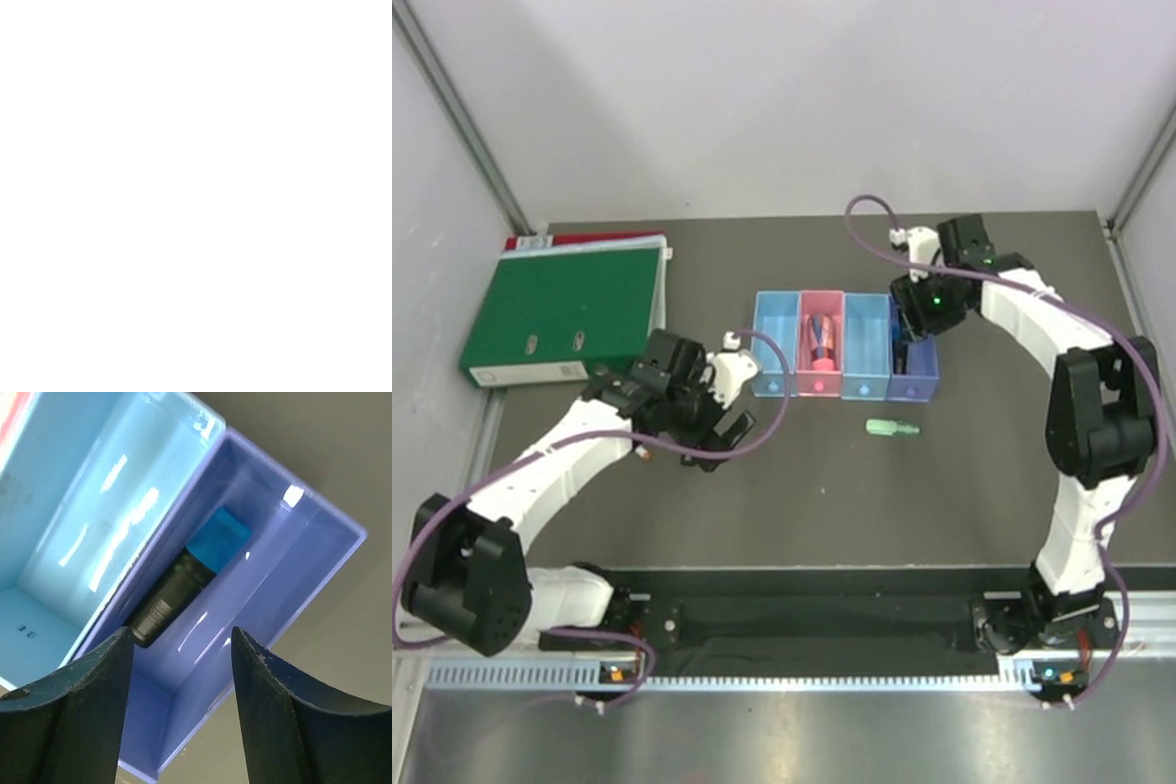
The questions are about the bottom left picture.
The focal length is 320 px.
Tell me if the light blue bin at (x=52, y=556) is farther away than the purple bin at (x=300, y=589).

Yes.

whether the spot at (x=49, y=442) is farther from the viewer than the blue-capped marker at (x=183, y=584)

No.

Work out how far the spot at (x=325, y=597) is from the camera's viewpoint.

21.4 cm, roughly.

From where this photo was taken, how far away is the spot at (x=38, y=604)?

Roughly 22.9 cm.

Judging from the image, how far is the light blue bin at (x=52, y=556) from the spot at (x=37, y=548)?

That's roughly 1.1 cm.

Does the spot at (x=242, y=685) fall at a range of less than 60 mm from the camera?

No.

